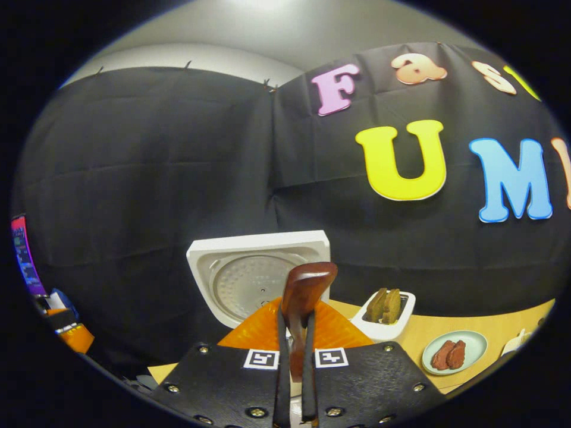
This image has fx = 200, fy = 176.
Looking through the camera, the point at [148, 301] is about 67 centimeters away.
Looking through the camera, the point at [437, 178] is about 46 centimeters away.
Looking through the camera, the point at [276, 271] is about 31 centimeters away.
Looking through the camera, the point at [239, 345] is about 7 centimeters away.
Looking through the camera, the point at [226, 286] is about 32 centimeters away.
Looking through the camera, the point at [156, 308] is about 68 centimeters away.
